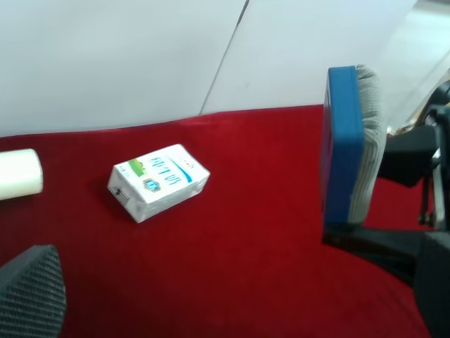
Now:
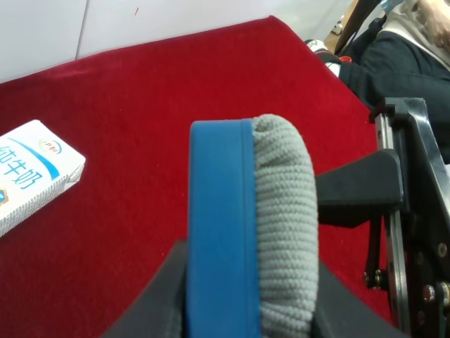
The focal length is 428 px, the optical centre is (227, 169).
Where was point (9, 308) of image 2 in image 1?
[151, 264]
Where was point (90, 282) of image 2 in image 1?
[205, 260]
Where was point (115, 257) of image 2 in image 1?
[223, 248]
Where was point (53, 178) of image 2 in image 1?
[188, 182]
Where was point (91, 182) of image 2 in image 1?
[208, 195]
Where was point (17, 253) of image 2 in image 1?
[158, 231]
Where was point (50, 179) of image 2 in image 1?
[187, 182]
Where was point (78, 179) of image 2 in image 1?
[200, 190]
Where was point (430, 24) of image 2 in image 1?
out of view
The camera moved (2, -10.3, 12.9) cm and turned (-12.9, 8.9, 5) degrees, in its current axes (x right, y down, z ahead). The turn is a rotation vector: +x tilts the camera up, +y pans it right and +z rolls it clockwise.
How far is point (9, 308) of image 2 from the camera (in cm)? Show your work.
In image 1: (151, 264)
Lens distortion: small
Without the rotation = (151, 264) rotated by (12.9, -8.9, -5) degrees = (87, 177)
Disparity in y = 177 − 308 = -131 px
Pixels from centre = 177 − 169 = 8 px
Depth = (focal length × move down − pixels from centre × move ahead) / disparity = (428 × (-10.3) − 8 × 12.9) / (-131) = (-4408.4 − 103.2) / (-131) = -4511.6 / (-131) = 34.4 cm
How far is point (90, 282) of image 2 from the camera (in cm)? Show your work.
In image 1: (205, 260)
Lens distortion: small
Without the rotation = (205, 260) rotated by (12.9, -8.9, -5) degrees = (142, 167)
Disparity in y = 167 − 282 = -115 px
Pixels from centre = 167 − 169 = -2 px
Depth = (focal length × move down − pixels from centre × move ahead) / disparity = (428 × (-10.3) − (-2) × 12.9) / (-115) = (-4408.4 − (-25.8)) / (-115) = -4382.6 / (-115) = 38.1 cm
